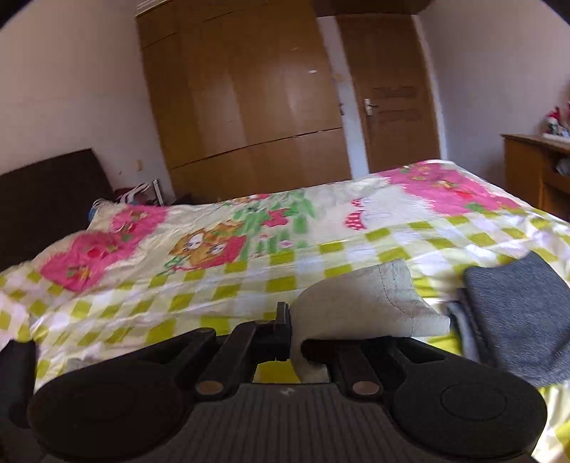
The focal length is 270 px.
depth check: the point at (413, 134) beyond the point at (120, 296)? (Y/N)
Answer: Y
Where along the depth axis is the point at (126, 308), counting from the camera? Round it.
Answer: 55 centimeters
If I'm looking through this camera, how far away is the point at (309, 243)? Round it.
Answer: 66 centimeters
Which is farther out, the point at (379, 211) or the point at (490, 137)?
Answer: the point at (490, 137)
How far is the point at (445, 146) from me, looking through this camera? Round it.
Answer: 258 centimeters
